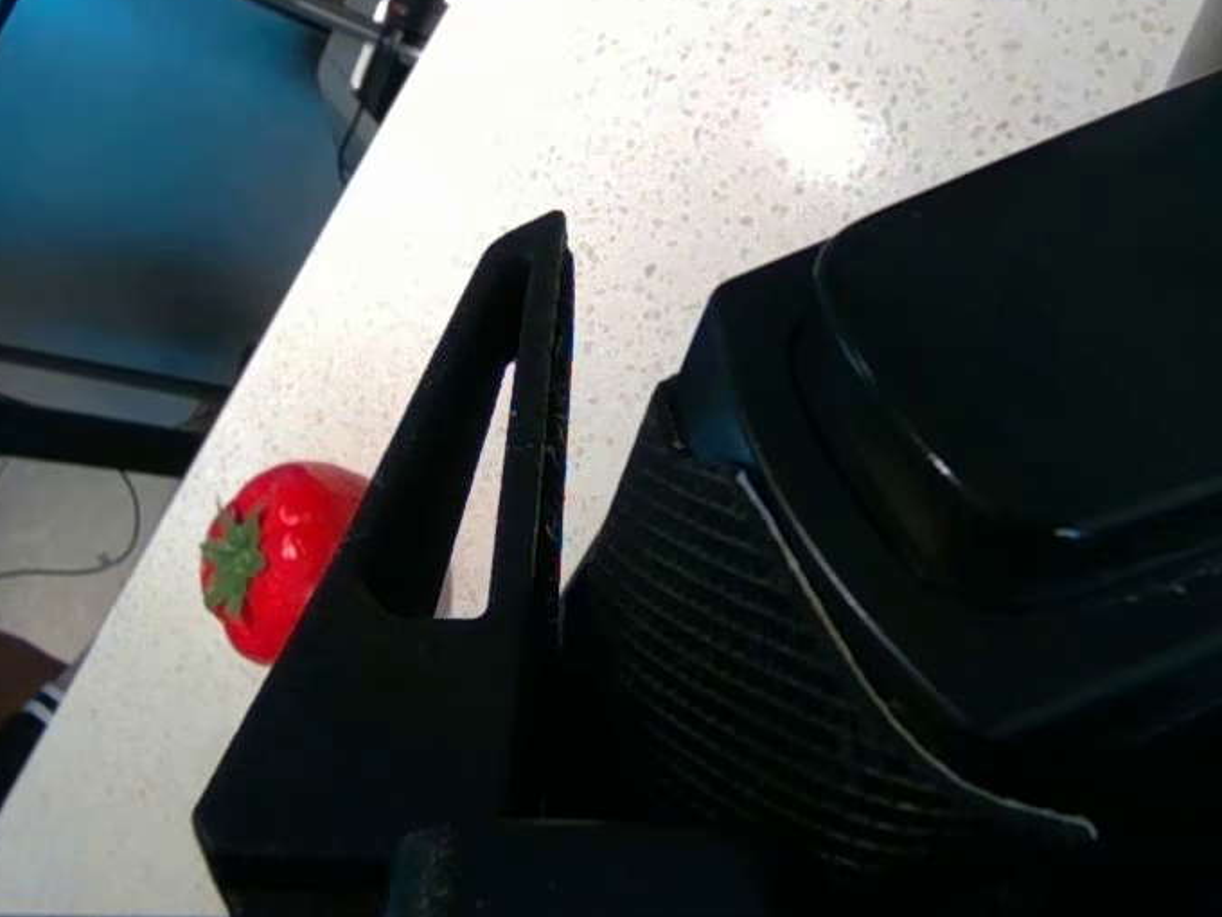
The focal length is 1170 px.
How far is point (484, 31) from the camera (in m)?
0.508
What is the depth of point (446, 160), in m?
0.506
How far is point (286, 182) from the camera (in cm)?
187.9
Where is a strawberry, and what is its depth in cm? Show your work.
Location: (272, 556)
Opposite edges: (224, 629), (314, 461)
Apparent size = √((314 - 224)² + (629 - 461)²) = 191 px
Real size ≈ 6.8 cm
Depth = focal length · real size / apparent size = 1170 · 6.8 / 191 = 41.7 cm
